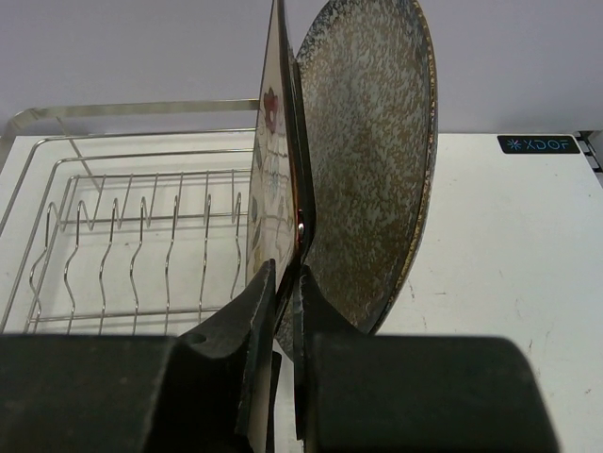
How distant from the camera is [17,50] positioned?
40.1cm

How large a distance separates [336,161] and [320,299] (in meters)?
0.182

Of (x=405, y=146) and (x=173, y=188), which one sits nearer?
(x=405, y=146)

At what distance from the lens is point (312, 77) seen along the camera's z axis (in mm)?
329

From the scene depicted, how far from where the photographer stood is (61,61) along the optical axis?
41.4 centimetres

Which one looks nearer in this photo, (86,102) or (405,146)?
(405,146)

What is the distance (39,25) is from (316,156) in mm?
327

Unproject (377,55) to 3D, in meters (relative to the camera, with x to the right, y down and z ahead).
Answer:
(0.047, -0.111, 0.230)

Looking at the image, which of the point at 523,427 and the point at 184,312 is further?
the point at 184,312

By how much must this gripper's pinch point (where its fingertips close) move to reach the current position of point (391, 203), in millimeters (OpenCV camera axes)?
(55, -32, 50)

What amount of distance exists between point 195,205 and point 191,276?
0.299 feet

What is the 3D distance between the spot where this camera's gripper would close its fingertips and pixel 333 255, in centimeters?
11.5

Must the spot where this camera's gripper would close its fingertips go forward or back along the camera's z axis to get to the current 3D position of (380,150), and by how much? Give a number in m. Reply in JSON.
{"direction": "forward", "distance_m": 0.067}

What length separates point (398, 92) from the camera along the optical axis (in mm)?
203

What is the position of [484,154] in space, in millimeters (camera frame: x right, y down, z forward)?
(249, -106, 499)

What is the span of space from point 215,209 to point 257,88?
0.525 ft

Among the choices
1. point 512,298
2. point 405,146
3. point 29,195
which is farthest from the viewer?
point 29,195

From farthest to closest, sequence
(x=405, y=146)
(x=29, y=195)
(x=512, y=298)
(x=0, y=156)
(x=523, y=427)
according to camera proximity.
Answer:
1. (x=29, y=195)
2. (x=512, y=298)
3. (x=0, y=156)
4. (x=405, y=146)
5. (x=523, y=427)

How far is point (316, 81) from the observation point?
32.2 cm

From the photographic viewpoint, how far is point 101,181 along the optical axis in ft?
1.499

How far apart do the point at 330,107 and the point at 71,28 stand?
0.300 meters

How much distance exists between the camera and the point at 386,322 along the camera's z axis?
0.381 metres

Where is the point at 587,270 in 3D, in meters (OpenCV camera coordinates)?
(0.325, 0.044, 0.415)

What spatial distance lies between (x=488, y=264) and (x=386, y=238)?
0.896ft

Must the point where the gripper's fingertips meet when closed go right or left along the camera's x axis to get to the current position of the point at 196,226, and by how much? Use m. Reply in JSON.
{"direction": "left", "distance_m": 0.116}

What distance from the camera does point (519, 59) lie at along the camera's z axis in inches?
16.87

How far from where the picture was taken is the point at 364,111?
9.39 inches
